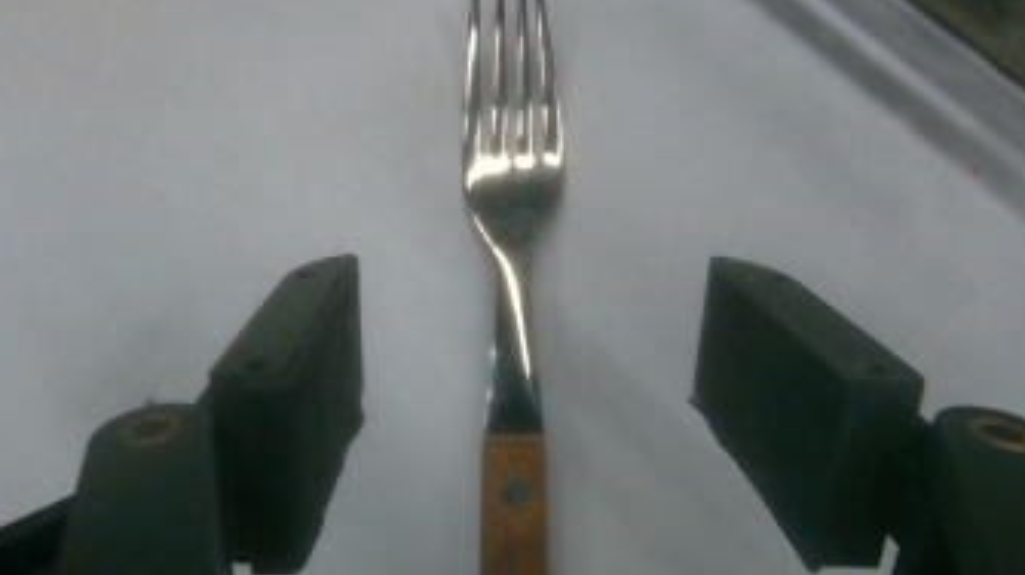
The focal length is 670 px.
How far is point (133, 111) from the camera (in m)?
0.173
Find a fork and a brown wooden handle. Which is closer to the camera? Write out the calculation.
Fork: at (512, 148), depth ≈ 16.3 cm
Brown wooden handle: at (512, 487), depth ≈ 13.8 cm
Compare the depths: 13.8 < 16.3
Closer to the camera: brown wooden handle
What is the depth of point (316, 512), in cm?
7.6
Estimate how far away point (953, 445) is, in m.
0.063
